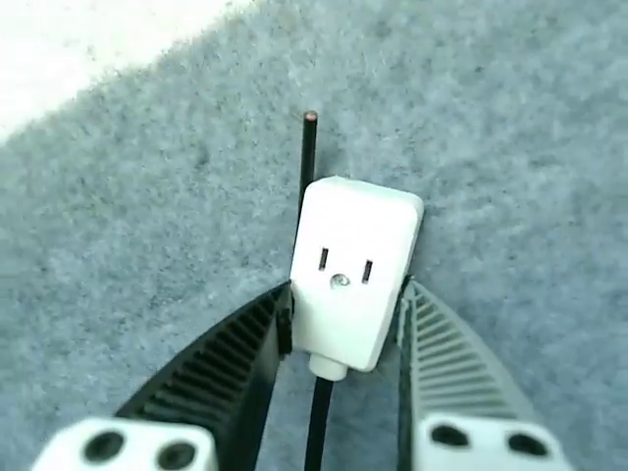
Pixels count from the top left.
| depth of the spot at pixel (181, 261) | 139 mm |
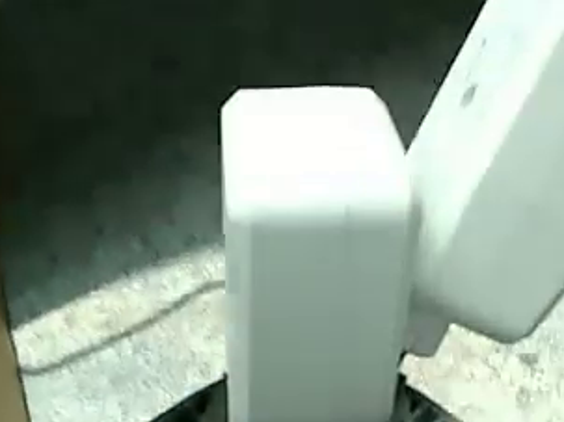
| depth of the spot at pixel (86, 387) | 311 mm |
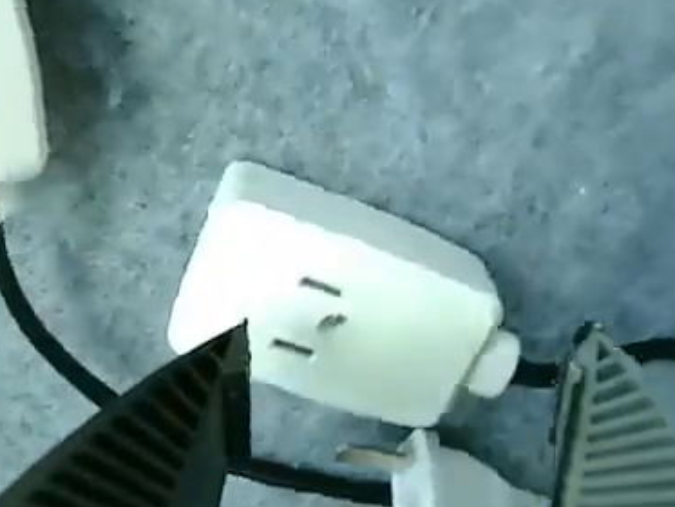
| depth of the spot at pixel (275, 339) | 130 mm |
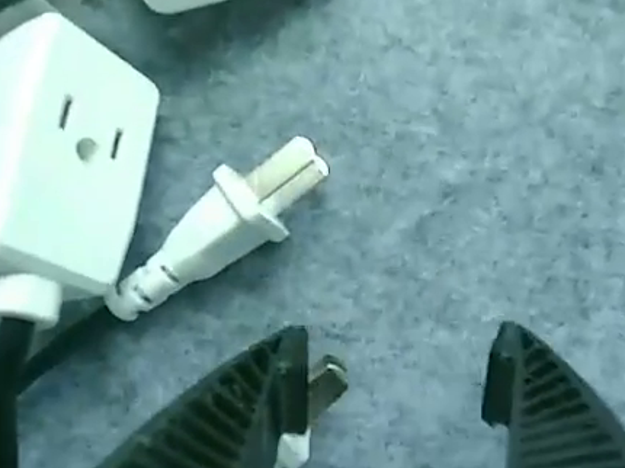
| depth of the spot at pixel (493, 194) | 148 mm |
